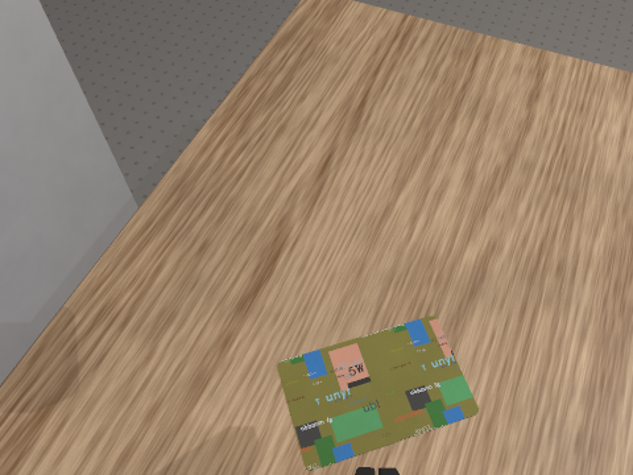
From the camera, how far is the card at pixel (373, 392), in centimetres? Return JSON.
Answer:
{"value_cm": 26.9}
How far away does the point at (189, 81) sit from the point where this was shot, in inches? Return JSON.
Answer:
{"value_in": 56.1}
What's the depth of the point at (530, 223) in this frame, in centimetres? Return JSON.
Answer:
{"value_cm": 32.3}
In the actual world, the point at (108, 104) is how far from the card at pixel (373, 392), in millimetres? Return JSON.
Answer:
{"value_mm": 1298}
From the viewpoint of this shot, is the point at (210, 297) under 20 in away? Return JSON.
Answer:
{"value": true}
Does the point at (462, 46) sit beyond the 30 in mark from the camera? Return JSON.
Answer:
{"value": false}
